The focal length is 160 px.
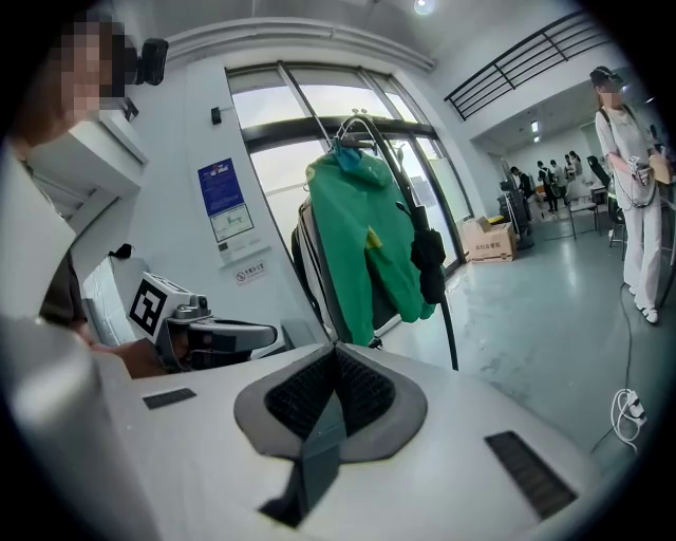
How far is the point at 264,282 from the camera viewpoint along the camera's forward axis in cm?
112.0

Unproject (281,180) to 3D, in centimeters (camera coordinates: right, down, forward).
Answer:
(-60.6, -93.7, 152.3)

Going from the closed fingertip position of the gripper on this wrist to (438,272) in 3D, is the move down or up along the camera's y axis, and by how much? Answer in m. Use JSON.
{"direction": "up", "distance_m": 0.042}

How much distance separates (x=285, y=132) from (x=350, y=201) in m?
1.789

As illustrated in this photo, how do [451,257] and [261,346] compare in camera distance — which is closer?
[261,346]

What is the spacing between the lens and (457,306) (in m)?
1.562

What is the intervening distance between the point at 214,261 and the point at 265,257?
38.2 cm

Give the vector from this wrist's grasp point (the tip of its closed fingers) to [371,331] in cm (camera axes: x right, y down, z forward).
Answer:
(11.1, 14.7, 37.2)

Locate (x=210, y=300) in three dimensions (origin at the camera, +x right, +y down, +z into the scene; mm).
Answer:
(-930, 239, 970)

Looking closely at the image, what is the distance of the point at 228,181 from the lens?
103.6 cm

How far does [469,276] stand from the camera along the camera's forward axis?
1956 millimetres

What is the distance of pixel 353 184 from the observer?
0.494 m

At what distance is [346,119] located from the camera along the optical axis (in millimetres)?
480

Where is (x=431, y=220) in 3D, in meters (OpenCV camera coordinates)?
(1.447, -0.741, 2.221)

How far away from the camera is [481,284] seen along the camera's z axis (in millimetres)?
1634

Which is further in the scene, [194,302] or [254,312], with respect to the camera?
[254,312]

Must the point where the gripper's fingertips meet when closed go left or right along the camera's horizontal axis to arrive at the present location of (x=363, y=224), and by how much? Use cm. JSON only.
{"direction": "right", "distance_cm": 7.6}

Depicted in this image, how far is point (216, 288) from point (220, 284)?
45 millimetres

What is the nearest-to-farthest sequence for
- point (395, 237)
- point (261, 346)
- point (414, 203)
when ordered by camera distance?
point (261, 346), point (414, 203), point (395, 237)

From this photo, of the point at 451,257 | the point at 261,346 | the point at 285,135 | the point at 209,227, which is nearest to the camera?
the point at 261,346

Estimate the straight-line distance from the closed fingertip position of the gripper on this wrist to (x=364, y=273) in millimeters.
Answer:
318

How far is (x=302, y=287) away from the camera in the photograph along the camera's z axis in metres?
1.207

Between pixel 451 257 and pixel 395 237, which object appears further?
pixel 451 257

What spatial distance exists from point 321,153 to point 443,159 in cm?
260.1

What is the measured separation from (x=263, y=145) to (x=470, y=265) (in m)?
3.364

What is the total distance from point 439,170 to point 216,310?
12.436 ft

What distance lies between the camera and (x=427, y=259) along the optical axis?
39.0cm
